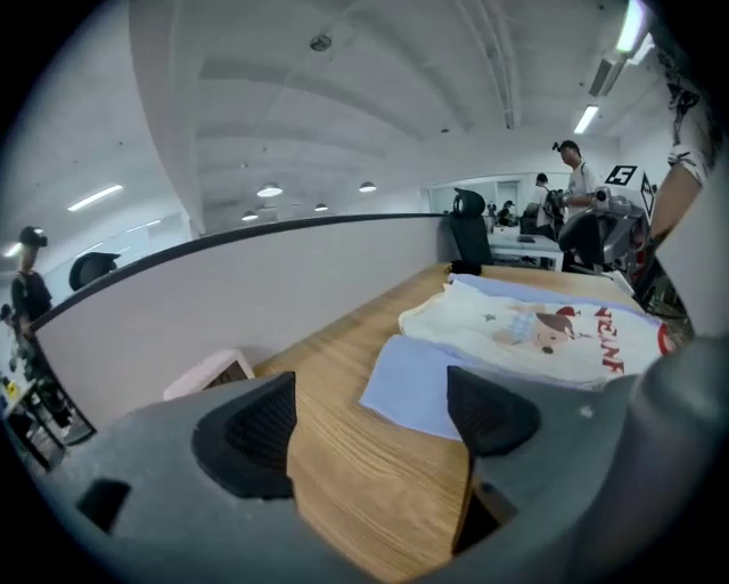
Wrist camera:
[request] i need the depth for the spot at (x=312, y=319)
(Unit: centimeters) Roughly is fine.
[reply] About 37 cm
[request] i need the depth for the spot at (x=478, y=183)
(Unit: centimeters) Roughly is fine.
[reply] About 429 cm
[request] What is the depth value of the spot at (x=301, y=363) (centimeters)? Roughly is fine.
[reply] About 29 cm
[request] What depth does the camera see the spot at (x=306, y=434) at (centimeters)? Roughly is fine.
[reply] About 16 cm
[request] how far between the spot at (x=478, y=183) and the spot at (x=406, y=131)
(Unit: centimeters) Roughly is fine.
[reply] About 266 cm
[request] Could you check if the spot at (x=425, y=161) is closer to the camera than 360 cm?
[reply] No
